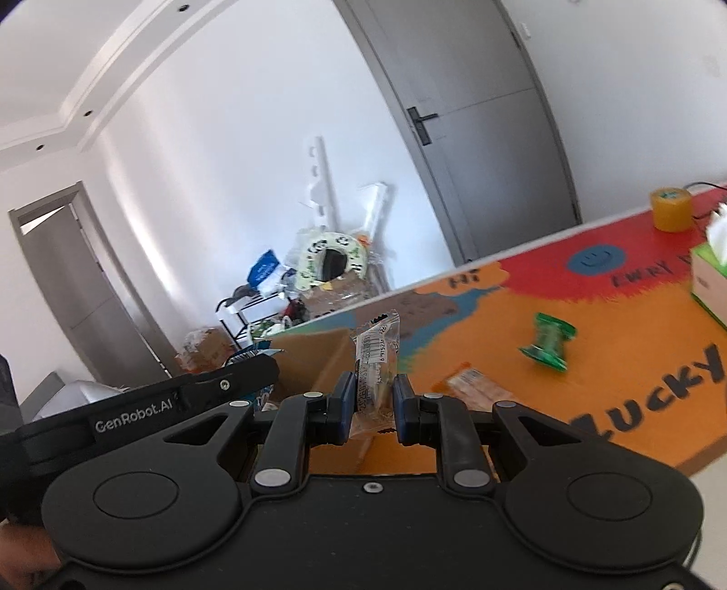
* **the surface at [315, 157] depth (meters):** 1.80
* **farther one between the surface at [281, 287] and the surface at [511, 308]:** surface at [281, 287]
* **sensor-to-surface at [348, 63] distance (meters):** 1.54
